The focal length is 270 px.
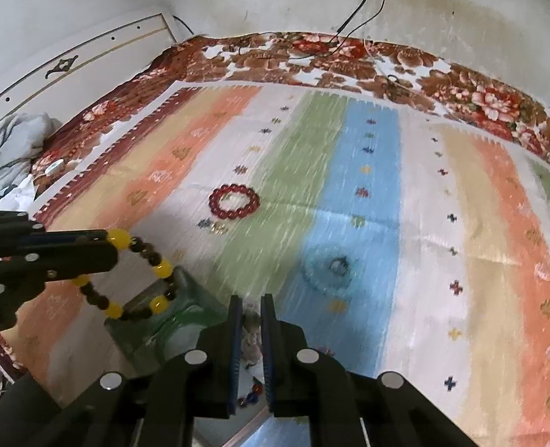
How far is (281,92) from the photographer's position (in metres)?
0.632

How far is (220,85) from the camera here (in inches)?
27.56

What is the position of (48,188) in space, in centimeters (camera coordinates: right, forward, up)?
(-48.1, 43.1, 8.5)

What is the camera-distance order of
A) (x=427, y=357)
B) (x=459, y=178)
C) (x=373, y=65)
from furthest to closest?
(x=373, y=65) → (x=459, y=178) → (x=427, y=357)

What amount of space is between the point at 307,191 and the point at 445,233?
20.9 centimetres

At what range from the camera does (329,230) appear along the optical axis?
0.339 metres

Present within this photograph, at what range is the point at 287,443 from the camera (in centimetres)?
17.5

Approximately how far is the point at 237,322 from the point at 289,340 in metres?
0.021

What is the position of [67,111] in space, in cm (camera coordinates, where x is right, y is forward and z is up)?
(-70.7, 68.2, 40.6)

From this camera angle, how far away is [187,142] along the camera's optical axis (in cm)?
50.1

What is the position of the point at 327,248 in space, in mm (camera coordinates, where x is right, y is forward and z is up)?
(63, 321, -30)

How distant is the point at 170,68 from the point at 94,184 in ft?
2.173

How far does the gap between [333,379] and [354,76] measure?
836 mm

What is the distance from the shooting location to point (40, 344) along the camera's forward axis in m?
0.218

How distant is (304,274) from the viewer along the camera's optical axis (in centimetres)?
29.9

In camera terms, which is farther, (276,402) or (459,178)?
(459,178)

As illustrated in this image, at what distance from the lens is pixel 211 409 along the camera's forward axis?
0.062 m

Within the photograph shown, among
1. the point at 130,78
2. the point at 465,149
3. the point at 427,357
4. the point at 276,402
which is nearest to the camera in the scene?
the point at 276,402

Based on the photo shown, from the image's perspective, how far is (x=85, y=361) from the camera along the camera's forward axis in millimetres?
215

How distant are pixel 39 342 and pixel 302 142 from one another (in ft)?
1.698

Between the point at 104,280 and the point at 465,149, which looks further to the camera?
the point at 465,149

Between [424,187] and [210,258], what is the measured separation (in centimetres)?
34.0

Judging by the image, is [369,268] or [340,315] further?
[369,268]
